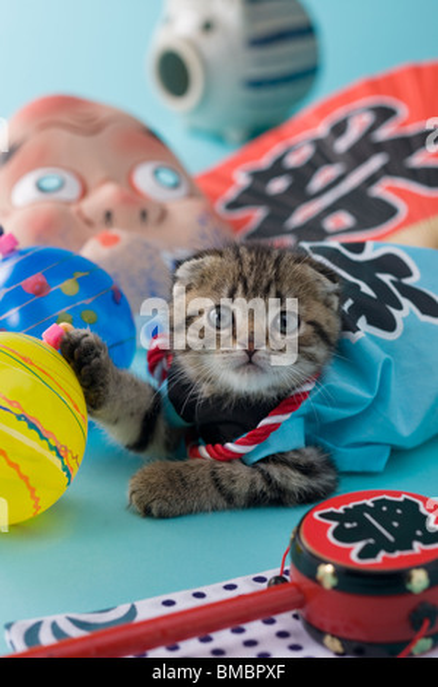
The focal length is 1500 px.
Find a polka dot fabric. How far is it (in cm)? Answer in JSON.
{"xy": [205, 646], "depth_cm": 58.8}
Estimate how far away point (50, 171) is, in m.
0.975
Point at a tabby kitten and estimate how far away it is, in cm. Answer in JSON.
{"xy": [222, 382], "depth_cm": 68.4}
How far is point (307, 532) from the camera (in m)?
0.582
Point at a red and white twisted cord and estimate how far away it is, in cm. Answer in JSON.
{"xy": [248, 439], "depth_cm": 68.3}
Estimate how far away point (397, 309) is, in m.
0.746
